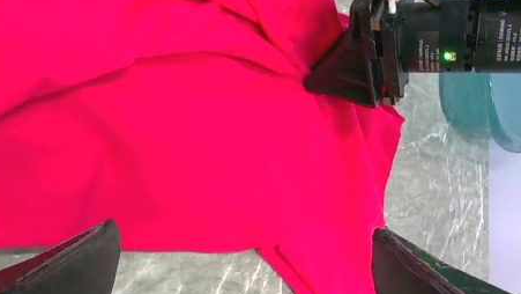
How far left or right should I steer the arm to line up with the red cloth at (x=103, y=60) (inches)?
My estimate is 3.9 inches left.
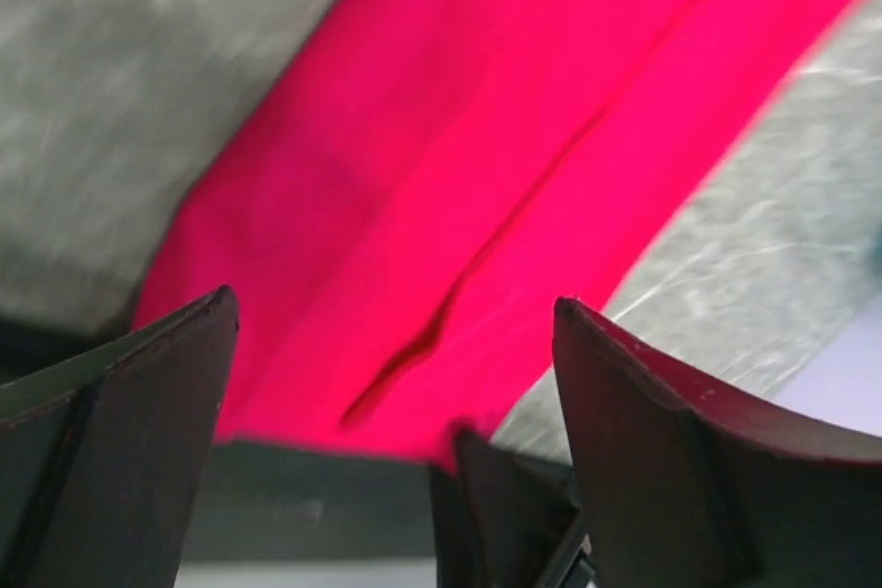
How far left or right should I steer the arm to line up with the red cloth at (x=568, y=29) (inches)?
My estimate is 2.5 inches right.
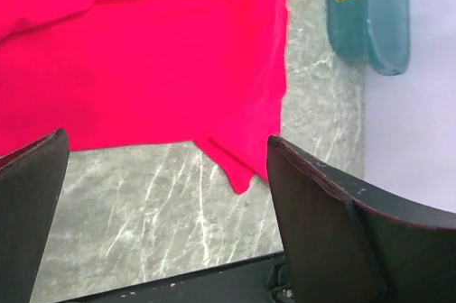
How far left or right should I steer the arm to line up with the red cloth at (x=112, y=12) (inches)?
My estimate is 2.4 inches left.
